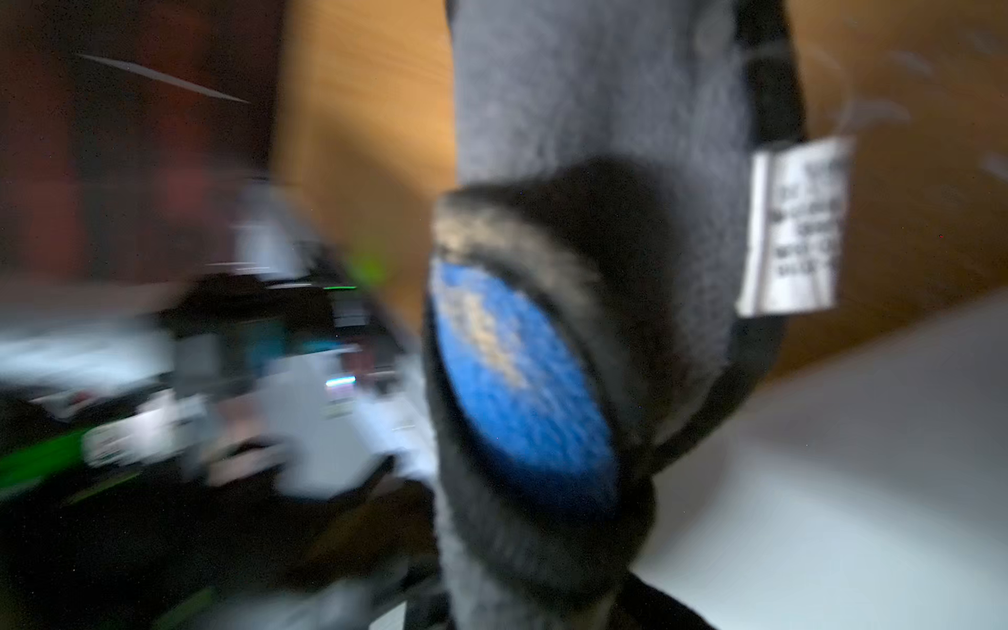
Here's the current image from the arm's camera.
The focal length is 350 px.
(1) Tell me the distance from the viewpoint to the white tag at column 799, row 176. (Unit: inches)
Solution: 2.1
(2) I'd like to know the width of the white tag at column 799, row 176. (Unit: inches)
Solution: 0.6
